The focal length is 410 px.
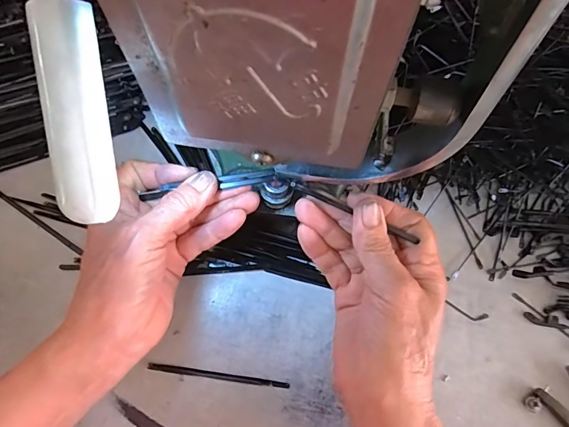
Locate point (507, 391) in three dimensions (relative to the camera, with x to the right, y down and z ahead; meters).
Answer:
(0.155, 0.124, 0.288)

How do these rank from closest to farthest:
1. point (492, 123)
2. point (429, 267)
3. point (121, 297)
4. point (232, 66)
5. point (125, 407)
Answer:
point (232, 66) → point (121, 297) → point (429, 267) → point (125, 407) → point (492, 123)

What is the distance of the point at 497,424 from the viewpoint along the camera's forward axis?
28.2cm

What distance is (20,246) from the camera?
1.075 ft

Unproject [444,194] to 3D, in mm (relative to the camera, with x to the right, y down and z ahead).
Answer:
(133, -16, 342)

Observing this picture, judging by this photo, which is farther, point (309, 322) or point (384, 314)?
point (309, 322)

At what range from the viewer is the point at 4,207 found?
337 mm

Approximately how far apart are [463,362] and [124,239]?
0.801ft

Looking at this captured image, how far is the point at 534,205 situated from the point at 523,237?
3.3 cm

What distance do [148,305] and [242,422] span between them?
0.114m

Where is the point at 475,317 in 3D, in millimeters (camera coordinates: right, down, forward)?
(142, 77, 307)

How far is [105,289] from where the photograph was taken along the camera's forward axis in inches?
8.65

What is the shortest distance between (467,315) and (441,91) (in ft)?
0.657

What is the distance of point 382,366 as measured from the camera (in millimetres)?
220

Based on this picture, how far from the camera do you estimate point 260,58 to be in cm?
12.4

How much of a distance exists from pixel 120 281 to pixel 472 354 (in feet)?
0.800

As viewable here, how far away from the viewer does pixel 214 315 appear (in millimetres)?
307

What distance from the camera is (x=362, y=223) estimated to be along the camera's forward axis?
0.252 meters

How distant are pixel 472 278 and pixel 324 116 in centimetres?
22.8

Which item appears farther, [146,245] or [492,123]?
[492,123]

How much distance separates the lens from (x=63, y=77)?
0.490 feet

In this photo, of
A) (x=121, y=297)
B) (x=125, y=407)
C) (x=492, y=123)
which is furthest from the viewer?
(x=492, y=123)

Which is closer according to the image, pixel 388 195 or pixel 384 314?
pixel 384 314
